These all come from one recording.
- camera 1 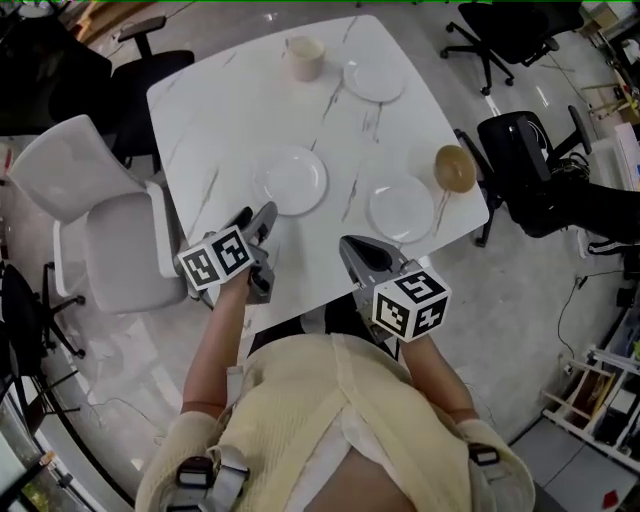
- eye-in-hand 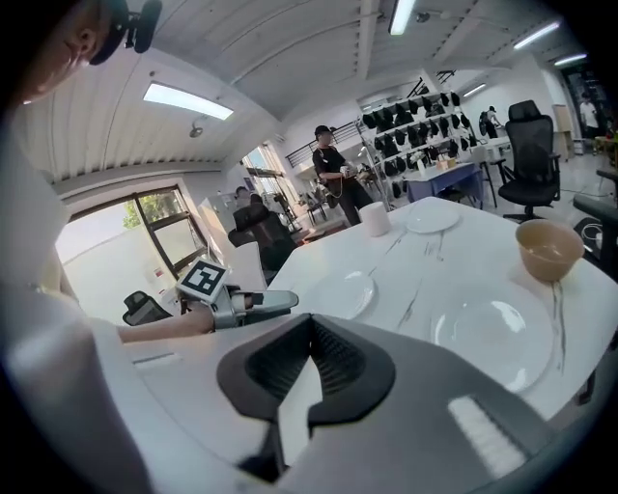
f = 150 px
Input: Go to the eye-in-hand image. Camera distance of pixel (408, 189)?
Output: The camera is 1.76 m from pixel (408, 189).
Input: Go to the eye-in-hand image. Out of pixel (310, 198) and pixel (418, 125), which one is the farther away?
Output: Pixel (310, 198) sits farther back.
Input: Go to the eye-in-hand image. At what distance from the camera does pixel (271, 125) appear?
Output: It's 2.60 m away.
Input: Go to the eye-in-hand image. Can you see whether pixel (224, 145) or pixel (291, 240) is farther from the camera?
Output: Probably pixel (224, 145).
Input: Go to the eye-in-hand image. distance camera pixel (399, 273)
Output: The camera is 0.26 m from pixel (399, 273).
